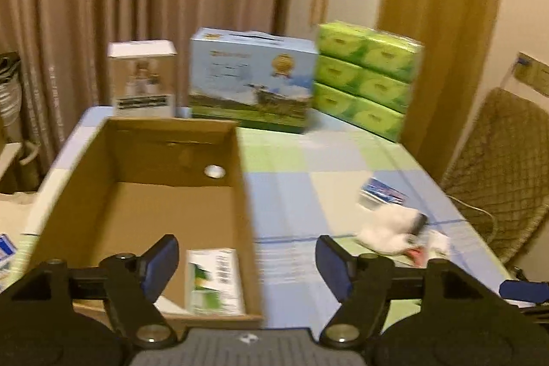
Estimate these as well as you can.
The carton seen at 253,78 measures 26.9 cm across.
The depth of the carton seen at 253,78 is 68.9 cm.
